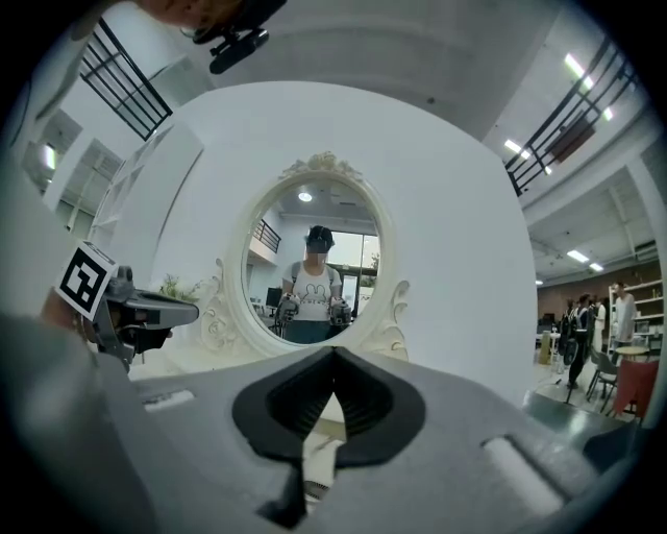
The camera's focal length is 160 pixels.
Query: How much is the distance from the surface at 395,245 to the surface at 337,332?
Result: 12.1 inches
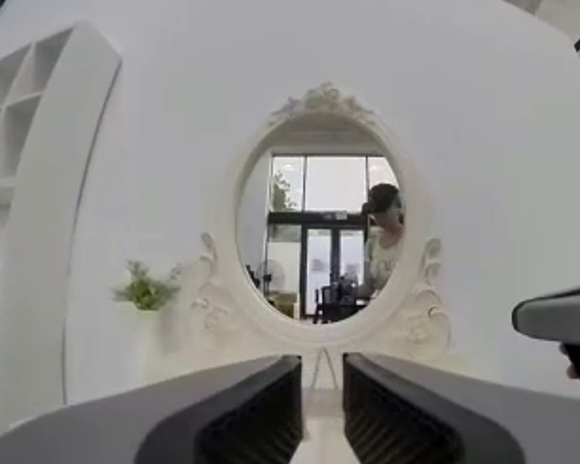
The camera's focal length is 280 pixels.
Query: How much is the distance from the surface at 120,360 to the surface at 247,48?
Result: 43.7 inches
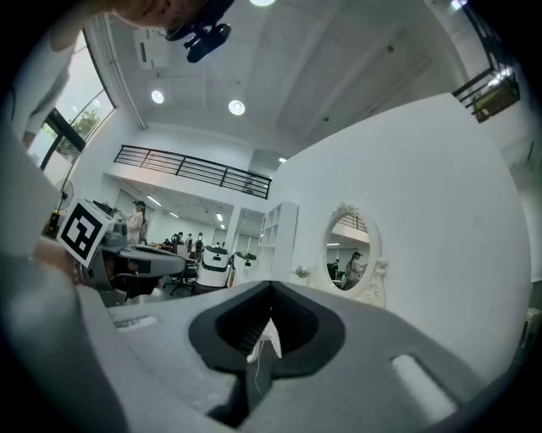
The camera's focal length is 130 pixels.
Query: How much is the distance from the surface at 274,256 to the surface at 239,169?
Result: 139.2 inches
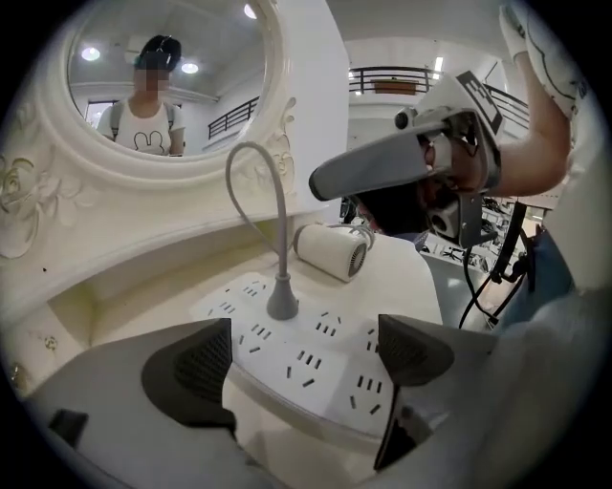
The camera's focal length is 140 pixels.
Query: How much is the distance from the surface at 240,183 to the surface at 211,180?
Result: 3.0 inches
